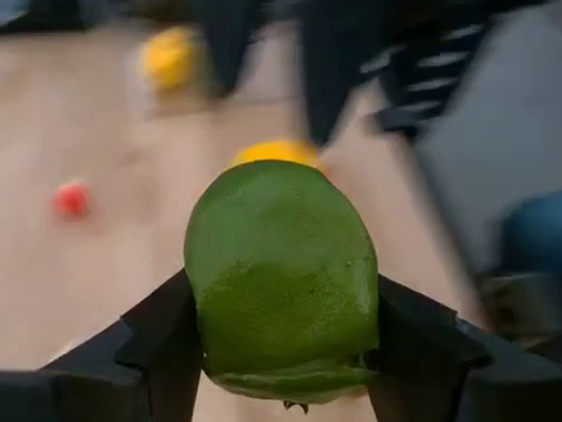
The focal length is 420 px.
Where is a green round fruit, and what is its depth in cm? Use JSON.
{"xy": [281, 259], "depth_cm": 7.8}
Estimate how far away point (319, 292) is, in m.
0.076
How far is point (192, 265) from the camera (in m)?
0.086
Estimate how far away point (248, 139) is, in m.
0.415
